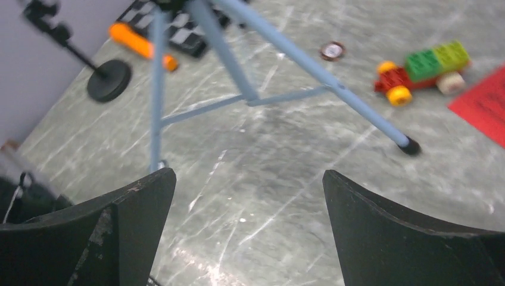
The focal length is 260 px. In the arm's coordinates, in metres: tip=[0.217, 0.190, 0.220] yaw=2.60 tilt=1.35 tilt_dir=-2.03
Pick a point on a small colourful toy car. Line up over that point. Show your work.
Small colourful toy car: at (435, 65)
Where the gripper would land: (310, 228)
Offset right in the picture ~ 0.179 m
Offset up in the picture ~ 0.180 m
Picture right, in the arm's axes = (cos(yaw), sin(yaw)) = (cos(2.60), sin(2.60)) = (-0.857, 0.516)
Picture up, in the arm's axes = (-sin(yaw), cos(yaw)) = (-0.516, -0.857)
Move = offset right * picture right + offset up * picture up = 0.179 * (-0.857, 0.516) + 0.180 * (-0.516, -0.857) = (-0.246, -0.062) m
Goal = tip + move = (0.217, 0.190) + (-0.246, -0.062) = (-0.029, 0.128) m
Distance to move = sqrt((-0.246)**2 + (-0.062)**2) = 0.254 m
Lined up already (within 0.02 m)? 0.254 >= 0.02, so no
